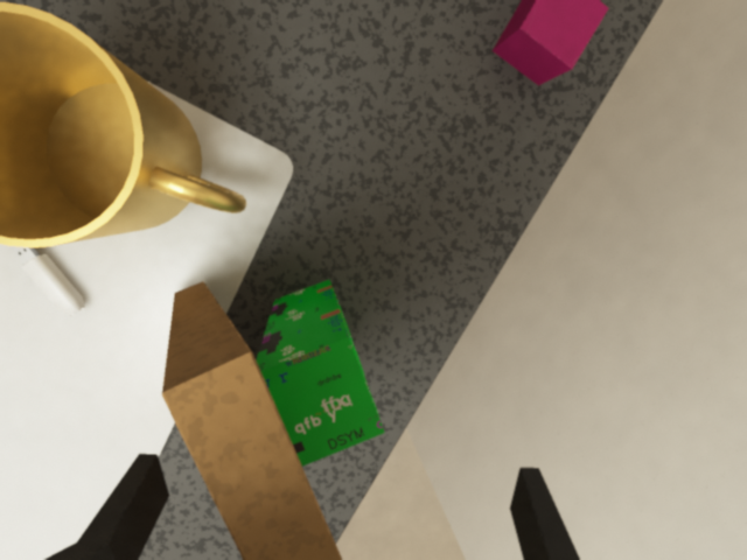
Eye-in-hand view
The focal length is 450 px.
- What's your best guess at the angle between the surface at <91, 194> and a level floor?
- 0°
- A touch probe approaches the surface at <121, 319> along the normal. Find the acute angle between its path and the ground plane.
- 90°
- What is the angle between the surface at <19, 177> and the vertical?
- 0°
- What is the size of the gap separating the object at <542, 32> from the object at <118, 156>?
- 180 millimeters
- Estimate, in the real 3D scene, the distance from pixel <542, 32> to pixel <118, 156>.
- 255 millimeters
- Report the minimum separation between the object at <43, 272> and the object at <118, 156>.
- 30 millimeters
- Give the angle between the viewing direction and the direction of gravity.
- 13°
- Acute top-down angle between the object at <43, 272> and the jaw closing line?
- 56°
